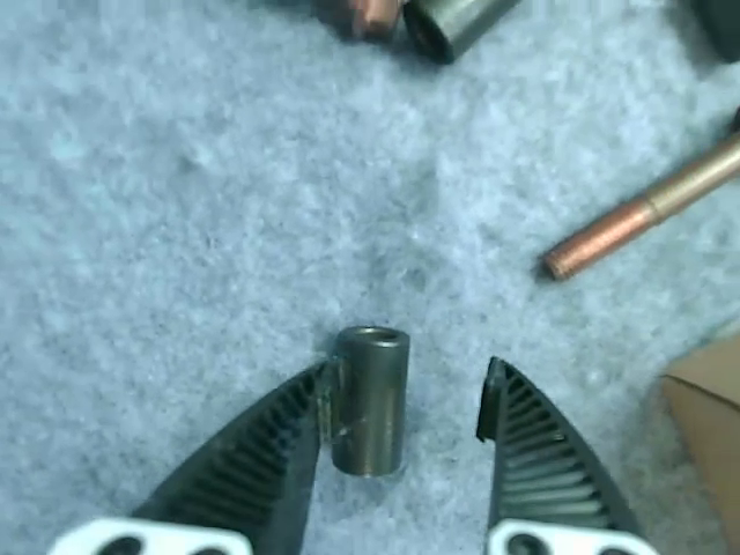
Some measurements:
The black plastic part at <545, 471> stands 6 cm high.
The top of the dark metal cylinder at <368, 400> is 2 cm above the table.
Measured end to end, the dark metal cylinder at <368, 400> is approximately 3 cm.
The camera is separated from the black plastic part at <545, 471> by 9 cm.
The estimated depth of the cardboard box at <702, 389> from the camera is 13 cm.
